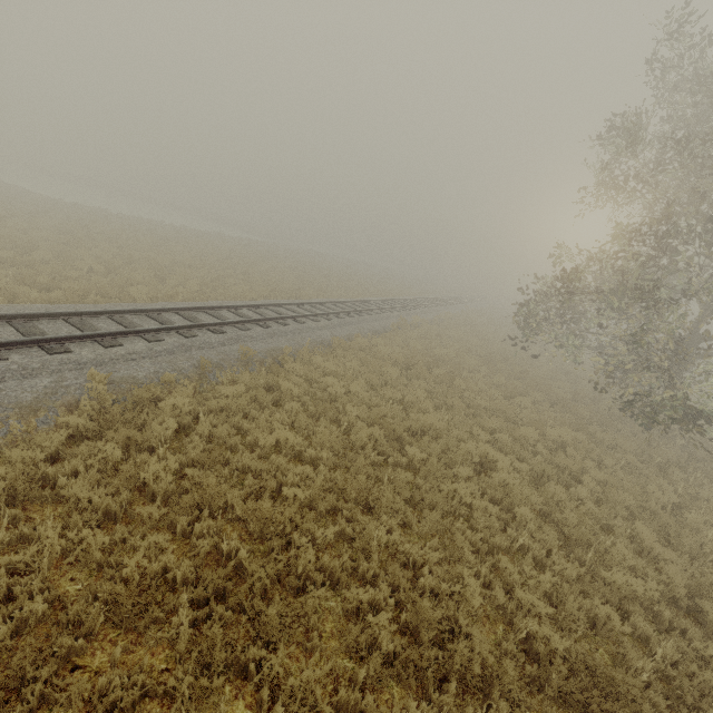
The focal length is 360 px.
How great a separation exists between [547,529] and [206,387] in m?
8.35

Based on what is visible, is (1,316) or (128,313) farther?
(128,313)

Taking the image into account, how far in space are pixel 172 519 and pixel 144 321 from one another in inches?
291

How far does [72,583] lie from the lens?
436cm

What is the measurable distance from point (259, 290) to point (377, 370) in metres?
9.79

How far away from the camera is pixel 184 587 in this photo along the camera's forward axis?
165 inches

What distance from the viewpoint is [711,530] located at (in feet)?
28.7

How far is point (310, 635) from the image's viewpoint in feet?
14.9

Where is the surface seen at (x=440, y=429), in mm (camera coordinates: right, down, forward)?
(2343, 2032, 9930)

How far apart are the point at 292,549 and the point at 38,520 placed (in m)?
3.27

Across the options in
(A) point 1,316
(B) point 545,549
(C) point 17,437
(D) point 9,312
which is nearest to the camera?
(C) point 17,437

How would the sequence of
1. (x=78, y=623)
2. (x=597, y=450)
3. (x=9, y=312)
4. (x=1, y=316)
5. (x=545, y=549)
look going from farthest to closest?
1. (x=597, y=450)
2. (x=9, y=312)
3. (x=1, y=316)
4. (x=545, y=549)
5. (x=78, y=623)

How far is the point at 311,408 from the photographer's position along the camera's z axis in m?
9.45

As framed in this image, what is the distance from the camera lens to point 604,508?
8516 mm

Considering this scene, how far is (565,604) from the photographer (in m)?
5.58

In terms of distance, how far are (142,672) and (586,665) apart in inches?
227

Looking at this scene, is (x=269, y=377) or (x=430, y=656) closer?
(x=430, y=656)

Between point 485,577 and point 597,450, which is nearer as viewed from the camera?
point 485,577

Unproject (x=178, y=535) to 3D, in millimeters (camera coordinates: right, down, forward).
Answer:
(-2586, 2602, 5188)

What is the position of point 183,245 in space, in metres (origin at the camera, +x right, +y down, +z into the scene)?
(-12.71, -8.13, 26.16)

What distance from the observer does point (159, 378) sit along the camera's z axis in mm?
8398
